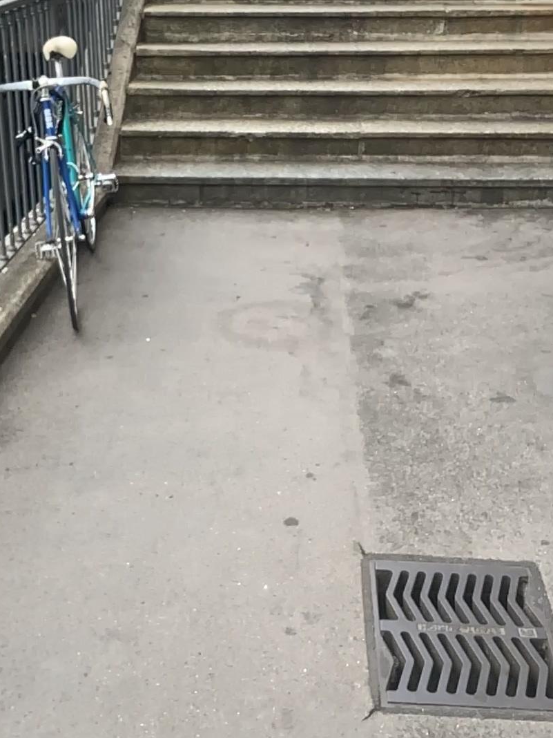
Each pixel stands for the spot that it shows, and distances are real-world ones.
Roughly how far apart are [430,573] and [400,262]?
235 cm

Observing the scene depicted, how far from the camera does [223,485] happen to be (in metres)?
3.05

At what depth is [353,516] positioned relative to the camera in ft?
9.59

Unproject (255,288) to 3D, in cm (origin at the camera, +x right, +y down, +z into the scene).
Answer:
(-9, -33, 454)

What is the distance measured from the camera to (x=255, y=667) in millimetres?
2357

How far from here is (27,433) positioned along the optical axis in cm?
331

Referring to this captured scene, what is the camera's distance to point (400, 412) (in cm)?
351

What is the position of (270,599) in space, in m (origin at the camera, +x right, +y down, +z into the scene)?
(-0.02, 0.53, 2.57)

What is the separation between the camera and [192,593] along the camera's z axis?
2.59 m

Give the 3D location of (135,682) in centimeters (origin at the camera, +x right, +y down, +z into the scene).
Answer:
(-29, 65, 230)

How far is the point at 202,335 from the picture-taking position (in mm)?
4061

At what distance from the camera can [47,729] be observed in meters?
2.16

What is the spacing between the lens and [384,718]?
7.31 feet
